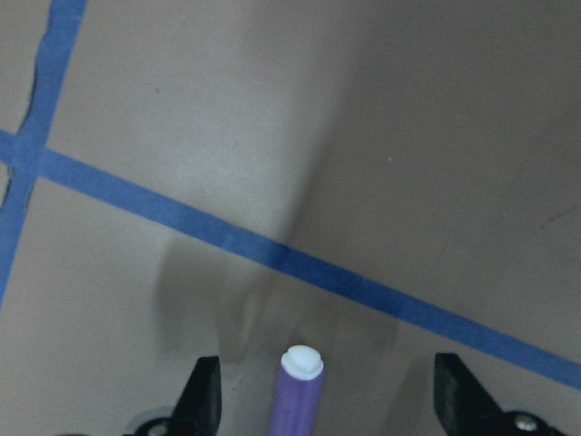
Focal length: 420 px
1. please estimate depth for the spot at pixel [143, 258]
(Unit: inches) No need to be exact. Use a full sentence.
The spot at pixel [143, 258] has a depth from the camera of 6 inches.
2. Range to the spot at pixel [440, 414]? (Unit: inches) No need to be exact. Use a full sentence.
From where the picture was taken, the spot at pixel [440, 414] is about 6 inches away.
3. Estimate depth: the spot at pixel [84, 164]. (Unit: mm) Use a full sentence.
From where the picture was taken, the spot at pixel [84, 164] is about 144 millimetres away.
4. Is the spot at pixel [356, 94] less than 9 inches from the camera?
yes
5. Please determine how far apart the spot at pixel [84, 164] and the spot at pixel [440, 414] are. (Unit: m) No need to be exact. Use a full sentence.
The spot at pixel [440, 414] lies at a distance from the spot at pixel [84, 164] of about 0.15 metres.
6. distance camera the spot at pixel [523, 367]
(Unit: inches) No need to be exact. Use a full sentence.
In camera coordinates, the spot at pixel [523, 367] has a depth of 6 inches.
